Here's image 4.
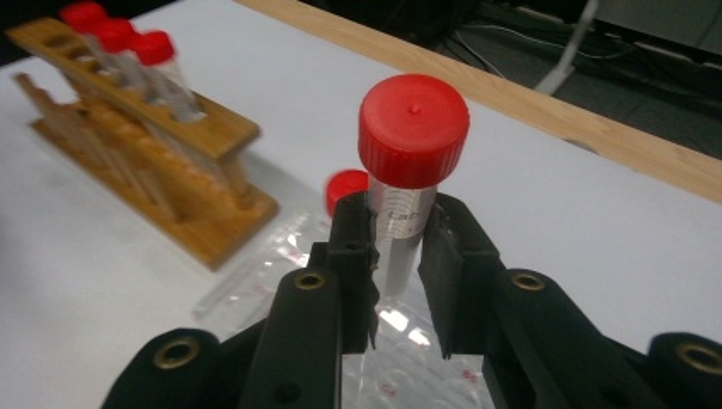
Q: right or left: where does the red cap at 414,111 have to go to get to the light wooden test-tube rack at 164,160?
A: left
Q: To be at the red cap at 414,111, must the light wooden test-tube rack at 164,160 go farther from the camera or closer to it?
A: closer
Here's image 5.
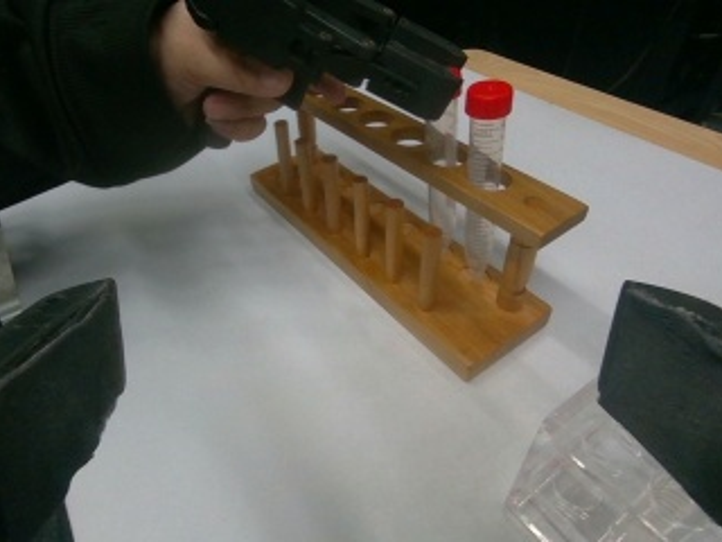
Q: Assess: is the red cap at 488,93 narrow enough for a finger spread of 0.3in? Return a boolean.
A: false
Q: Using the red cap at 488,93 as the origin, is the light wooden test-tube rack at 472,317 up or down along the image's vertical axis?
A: down
